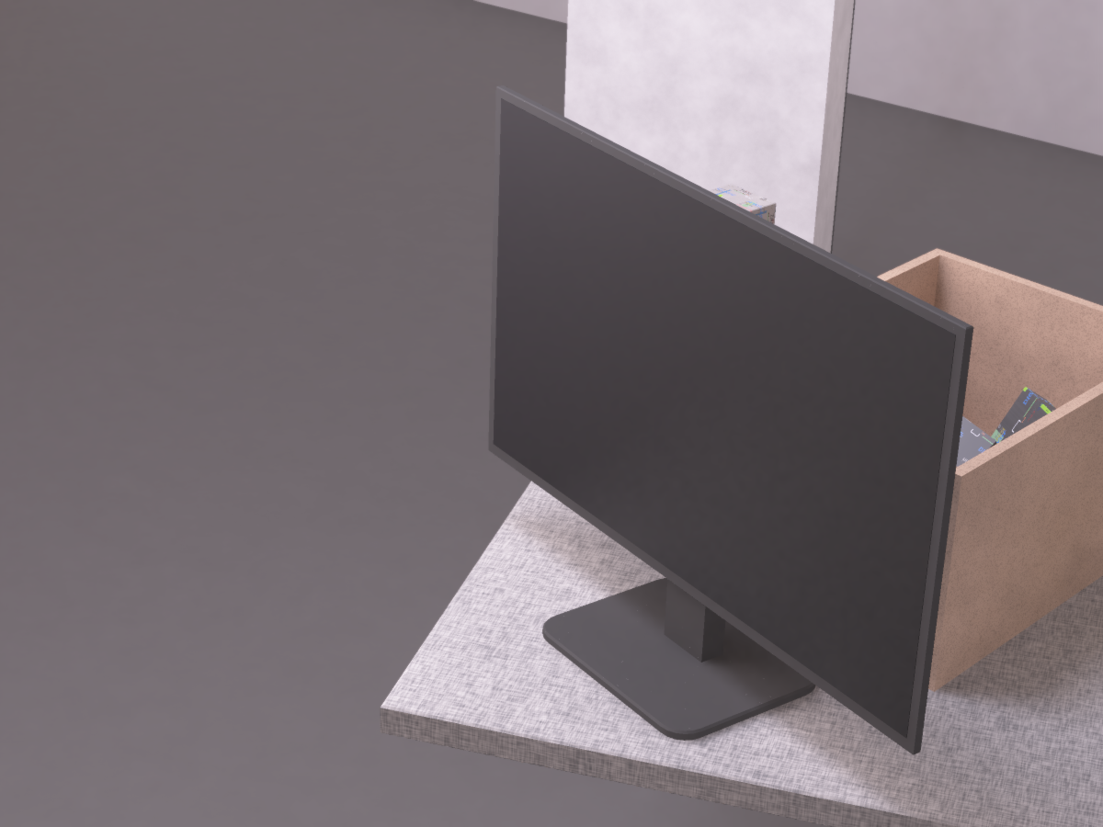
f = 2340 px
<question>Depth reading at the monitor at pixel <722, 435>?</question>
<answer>about 1.98 m</answer>
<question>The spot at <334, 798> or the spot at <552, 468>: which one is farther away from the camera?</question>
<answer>the spot at <334, 798></answer>
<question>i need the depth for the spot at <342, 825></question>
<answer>about 3.13 m</answer>
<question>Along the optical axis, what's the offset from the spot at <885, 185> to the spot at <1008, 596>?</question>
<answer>about -3.14 m</answer>
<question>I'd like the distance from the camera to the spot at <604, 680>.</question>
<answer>about 2.08 m</answer>
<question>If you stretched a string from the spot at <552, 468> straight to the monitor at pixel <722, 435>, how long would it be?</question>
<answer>about 0.28 m</answer>
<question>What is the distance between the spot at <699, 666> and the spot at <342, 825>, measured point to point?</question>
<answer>about 1.16 m</answer>
